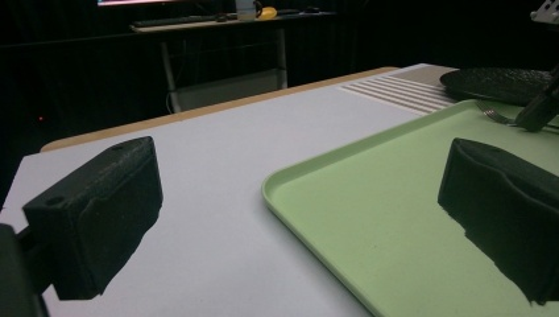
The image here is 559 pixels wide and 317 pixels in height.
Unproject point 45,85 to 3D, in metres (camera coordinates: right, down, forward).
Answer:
(-1.106, -0.347, 1.340)

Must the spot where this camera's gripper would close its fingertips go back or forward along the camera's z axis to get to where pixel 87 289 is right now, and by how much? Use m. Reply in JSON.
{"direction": "back", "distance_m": 0.050}

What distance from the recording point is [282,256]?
205 millimetres

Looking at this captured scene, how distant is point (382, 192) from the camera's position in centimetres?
26.1

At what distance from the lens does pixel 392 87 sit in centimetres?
54.7

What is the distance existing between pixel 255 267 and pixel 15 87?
1.479m

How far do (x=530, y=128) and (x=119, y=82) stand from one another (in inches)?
68.37

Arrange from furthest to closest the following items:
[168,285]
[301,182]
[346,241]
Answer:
[301,182]
[346,241]
[168,285]

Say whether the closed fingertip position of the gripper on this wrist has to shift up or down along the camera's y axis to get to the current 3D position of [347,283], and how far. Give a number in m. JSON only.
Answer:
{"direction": "down", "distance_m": 0.073}

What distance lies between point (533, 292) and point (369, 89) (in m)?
0.524

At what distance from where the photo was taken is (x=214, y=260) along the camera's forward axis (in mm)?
204

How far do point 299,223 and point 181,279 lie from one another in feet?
0.317

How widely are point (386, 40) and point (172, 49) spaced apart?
1.188m

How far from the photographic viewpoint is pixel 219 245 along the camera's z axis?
0.218m

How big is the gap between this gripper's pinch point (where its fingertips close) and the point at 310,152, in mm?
230

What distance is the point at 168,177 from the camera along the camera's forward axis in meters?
0.307

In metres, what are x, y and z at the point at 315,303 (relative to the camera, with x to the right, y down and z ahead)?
(0.022, 0.087, 0.172)

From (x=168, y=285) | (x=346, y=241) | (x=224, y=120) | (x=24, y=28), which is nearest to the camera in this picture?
(x=168, y=285)

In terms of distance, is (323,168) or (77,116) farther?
(77,116)

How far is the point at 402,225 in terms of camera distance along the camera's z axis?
0.732 ft

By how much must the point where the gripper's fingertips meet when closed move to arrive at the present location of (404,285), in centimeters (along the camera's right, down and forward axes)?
(6.8, 7.7, 6.6)

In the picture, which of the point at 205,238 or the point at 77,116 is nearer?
the point at 205,238

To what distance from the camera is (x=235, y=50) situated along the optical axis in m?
1.791

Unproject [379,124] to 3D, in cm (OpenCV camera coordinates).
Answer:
(13.9, -4.7, 40.0)

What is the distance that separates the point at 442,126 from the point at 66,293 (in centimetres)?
41.5

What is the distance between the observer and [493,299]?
0.546 feet
